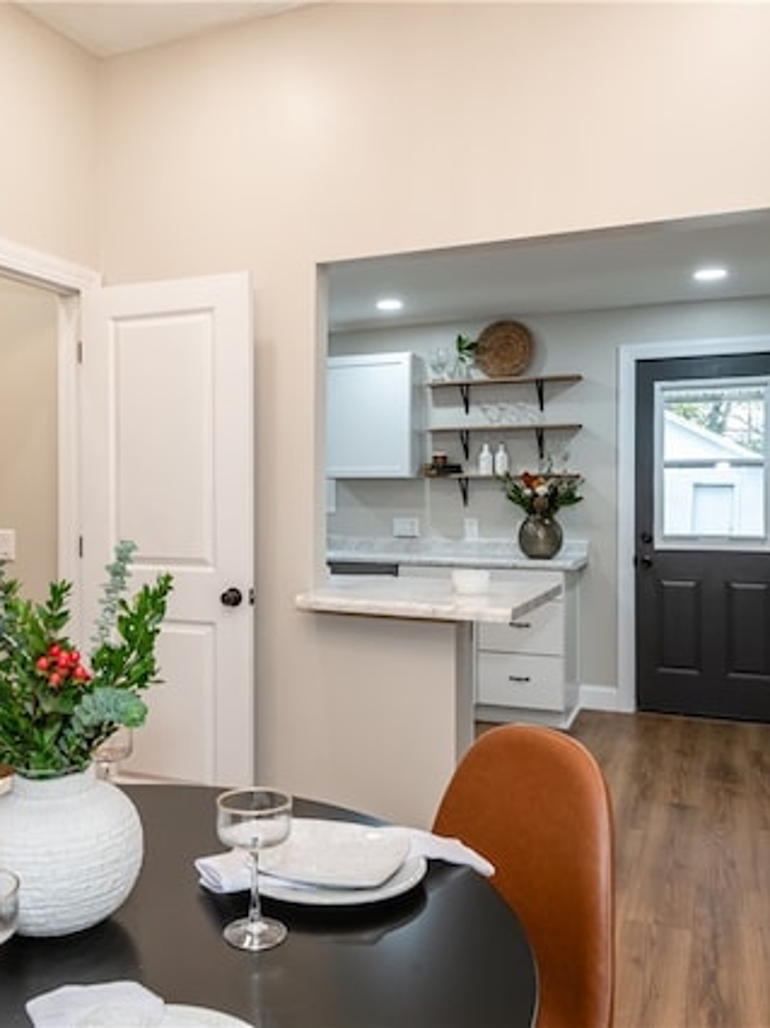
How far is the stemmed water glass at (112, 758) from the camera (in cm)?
160.4
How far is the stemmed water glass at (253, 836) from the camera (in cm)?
111.7
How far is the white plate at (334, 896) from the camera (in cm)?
116.0
